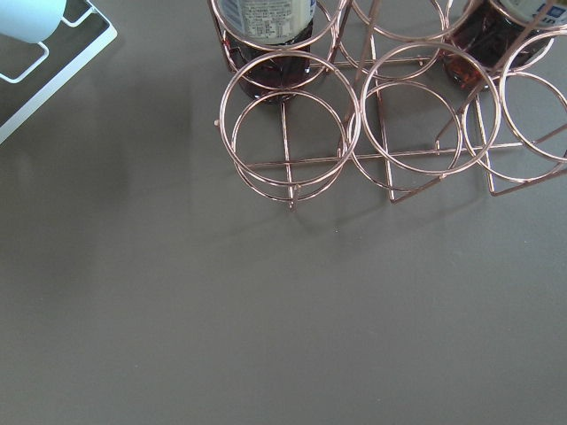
Query: How far does the camera sit from pixel column 464, row 13? I need it in centimetres. No need to be exact. Tell me briefly.
Result: 26 centimeters, roughly.
Query: In this picture, how far from the camera is pixel column 128, row 349? I need it in centimetres. No need to be exact. Tell me briefly.
Result: 35 centimeters, roughly.
Query: Pixel column 296, row 253 vs pixel column 298, row 54: is the first one nearer the camera?
Result: Nope
Query: quick q: pixel column 132, row 228 under 18 centimeters from the cam?
Result: Nope
Query: So how far away from us is pixel column 219, row 318 in this picture? I need it in centimetres. No need to be exact. Answer in a sentence.
Result: The depth is 35 centimeters.
